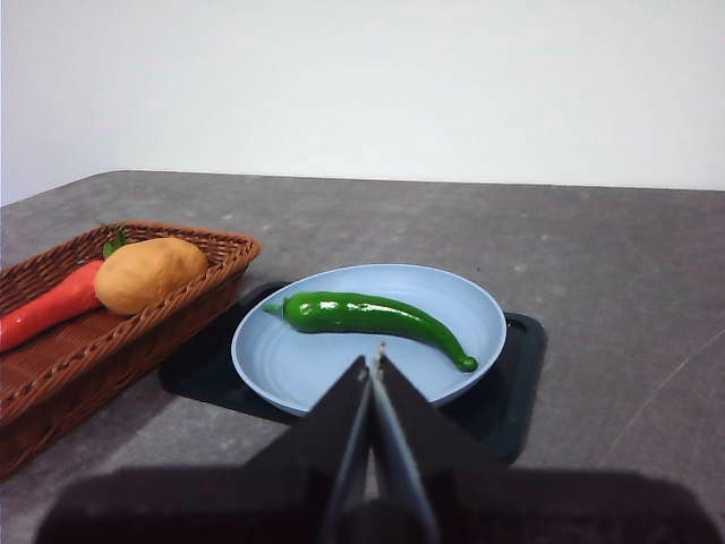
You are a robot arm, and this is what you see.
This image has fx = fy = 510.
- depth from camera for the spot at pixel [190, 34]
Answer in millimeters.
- 792 mm
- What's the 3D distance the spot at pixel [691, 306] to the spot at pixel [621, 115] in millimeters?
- 326 mm
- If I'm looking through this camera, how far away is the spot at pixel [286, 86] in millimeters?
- 783 mm
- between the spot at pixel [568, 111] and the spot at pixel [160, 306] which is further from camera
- The spot at pixel [568, 111]
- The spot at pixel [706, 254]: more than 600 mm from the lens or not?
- No
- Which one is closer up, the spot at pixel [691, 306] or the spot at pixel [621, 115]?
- The spot at pixel [691, 306]
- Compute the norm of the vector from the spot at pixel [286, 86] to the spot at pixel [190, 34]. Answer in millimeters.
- 170 mm
